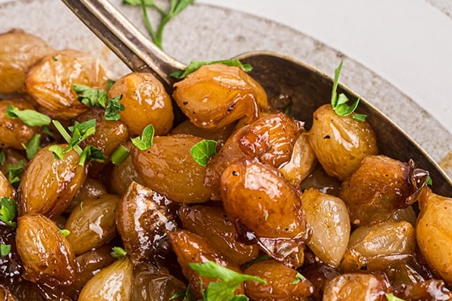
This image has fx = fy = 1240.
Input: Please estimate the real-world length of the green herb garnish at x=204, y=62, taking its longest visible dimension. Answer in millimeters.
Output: ~22 mm.
